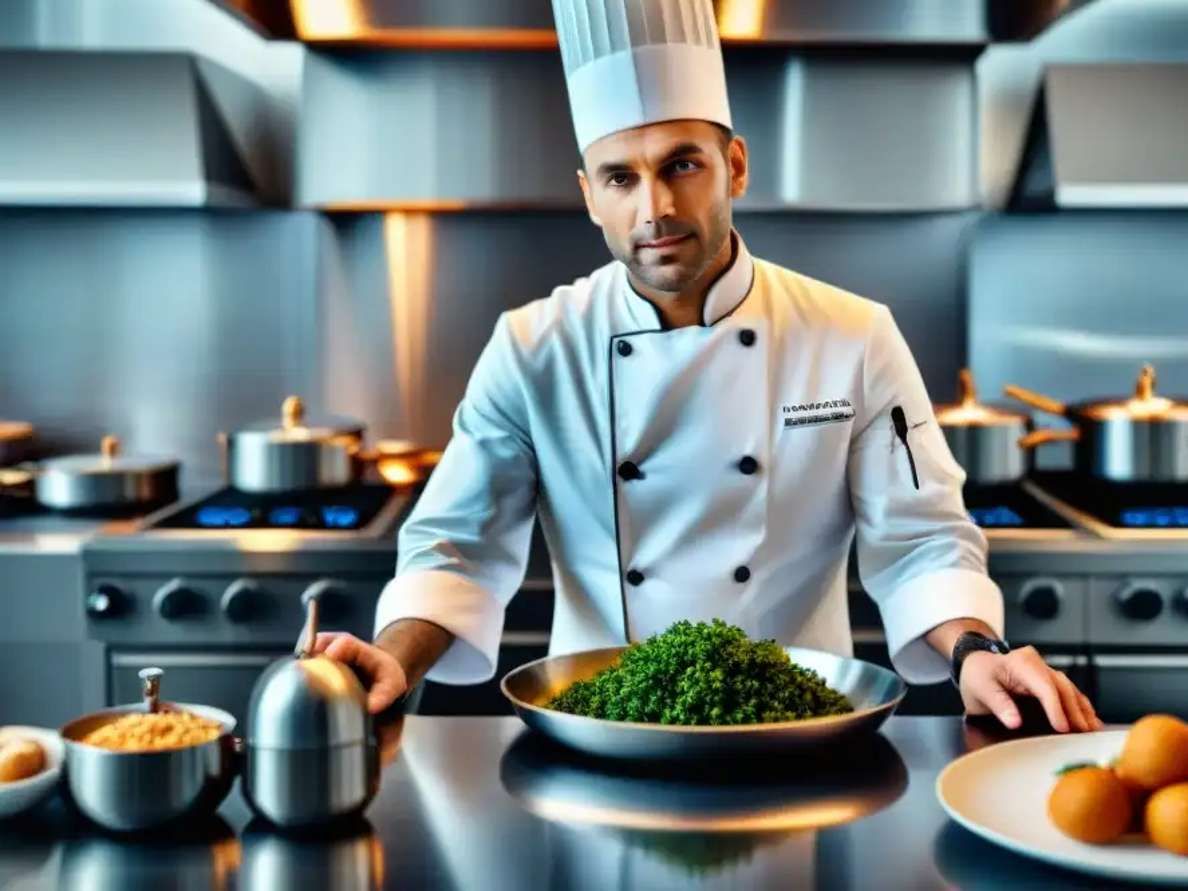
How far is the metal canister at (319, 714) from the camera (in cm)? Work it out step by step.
Endpoints: (311, 598), (311, 829)
Actual size ≈ 20.5 cm
Apparent size = 829 - 598 = 231 px
Focal length ≈ 1460 px
Depth = focal length × actual size / apparent size = 1460 × 20.5 / 231 = 129.6 cm
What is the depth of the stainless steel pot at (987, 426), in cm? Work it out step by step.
Endpoints: (967, 368), (967, 482)
Actual size ≈ 25.3 cm
Apparent size = 482 - 368 = 114 px
Depth = focal length × actual size / apparent size = 1460 × 25.3 / 114 = 324.0 cm
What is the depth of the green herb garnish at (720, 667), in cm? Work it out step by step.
Endpoints: (549, 703), (850, 703)
Actual size ≈ 29.9 cm
Apparent size = 850 - 549 = 301 px
Depth = focal length × actual size / apparent size = 1460 × 29.9 / 301 = 145.0 cm
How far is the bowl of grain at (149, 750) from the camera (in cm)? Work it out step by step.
Endpoints: (64, 750), (236, 750)
Actual size ≈ 15.4 cm
Apparent size = 236 - 64 = 172 px
Depth = focal length × actual size / apparent size = 1460 × 15.4 / 172 = 130.7 cm
